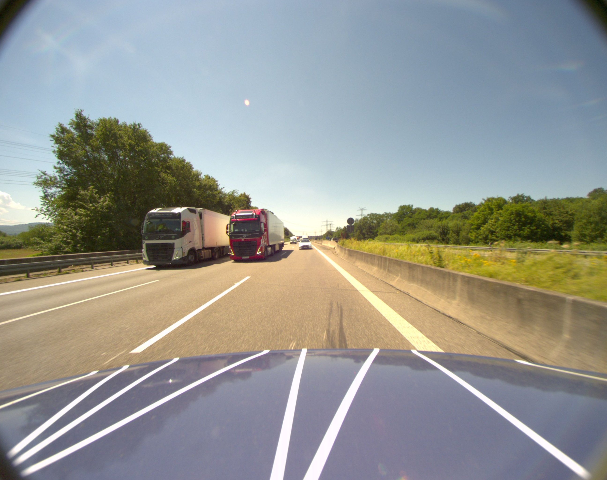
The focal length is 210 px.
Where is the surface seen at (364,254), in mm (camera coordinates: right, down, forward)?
(2958, 603, 10614)

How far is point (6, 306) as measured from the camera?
6111mm

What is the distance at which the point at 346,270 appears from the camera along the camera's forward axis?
10.6m

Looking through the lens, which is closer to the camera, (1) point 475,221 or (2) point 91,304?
(2) point 91,304

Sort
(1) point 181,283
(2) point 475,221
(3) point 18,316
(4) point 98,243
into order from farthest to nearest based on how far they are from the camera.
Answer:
(2) point 475,221
(4) point 98,243
(1) point 181,283
(3) point 18,316

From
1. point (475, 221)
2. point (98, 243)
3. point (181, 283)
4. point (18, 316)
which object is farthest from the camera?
point (475, 221)

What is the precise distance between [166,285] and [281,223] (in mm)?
20268

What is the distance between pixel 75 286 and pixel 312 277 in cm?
963

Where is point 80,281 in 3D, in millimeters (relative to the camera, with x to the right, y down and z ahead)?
(-10254, 1791, 9744)

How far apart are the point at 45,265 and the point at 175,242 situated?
19.1 feet

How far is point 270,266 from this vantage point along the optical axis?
13160 millimetres

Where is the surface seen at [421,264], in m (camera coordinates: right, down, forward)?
(3.42, 0.63, 6.22)

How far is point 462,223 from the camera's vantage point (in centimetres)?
5594

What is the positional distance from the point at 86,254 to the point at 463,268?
2143cm

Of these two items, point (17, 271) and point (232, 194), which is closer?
point (17, 271)

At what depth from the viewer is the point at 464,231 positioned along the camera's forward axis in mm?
51669

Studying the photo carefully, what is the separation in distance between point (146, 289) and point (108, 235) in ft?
52.9

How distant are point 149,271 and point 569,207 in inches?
2484

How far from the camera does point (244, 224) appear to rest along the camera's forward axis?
1688 cm

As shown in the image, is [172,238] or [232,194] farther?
[232,194]

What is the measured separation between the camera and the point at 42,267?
35.1 feet

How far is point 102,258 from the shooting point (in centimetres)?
1377

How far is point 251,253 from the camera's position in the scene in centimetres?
1528
